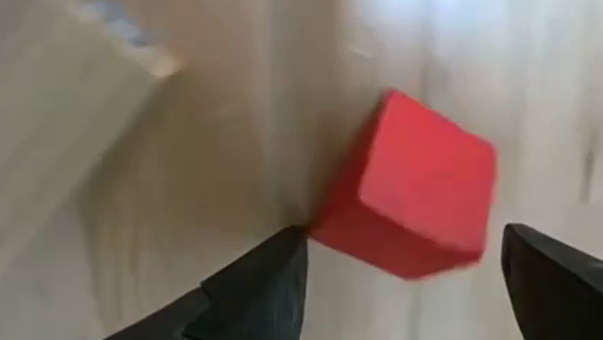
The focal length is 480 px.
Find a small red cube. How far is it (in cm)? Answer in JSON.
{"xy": [407, 207], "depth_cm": 9.2}
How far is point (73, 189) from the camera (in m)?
0.092
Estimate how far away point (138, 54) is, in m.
0.090
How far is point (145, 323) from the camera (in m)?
0.064
